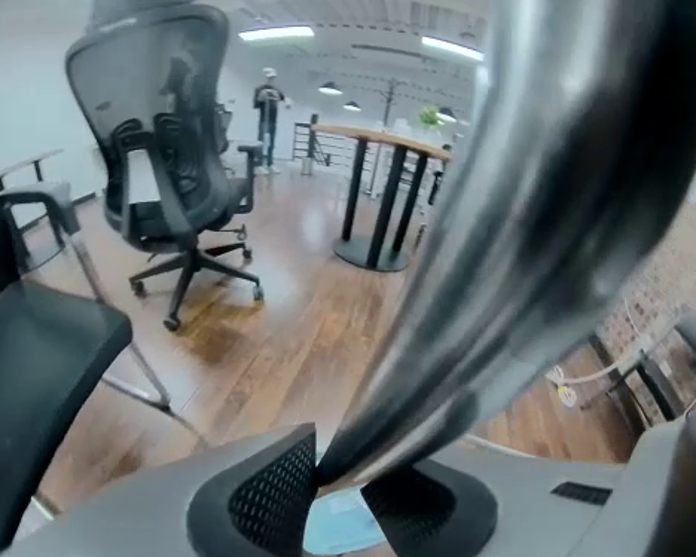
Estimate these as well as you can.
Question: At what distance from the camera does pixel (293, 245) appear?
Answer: 153.2 centimetres

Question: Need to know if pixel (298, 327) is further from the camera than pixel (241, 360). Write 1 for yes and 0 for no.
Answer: 1

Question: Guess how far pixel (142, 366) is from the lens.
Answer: 37.8 centimetres

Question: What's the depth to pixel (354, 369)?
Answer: 79.1 centimetres

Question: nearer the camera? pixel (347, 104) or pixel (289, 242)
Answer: Pixel (289, 242)

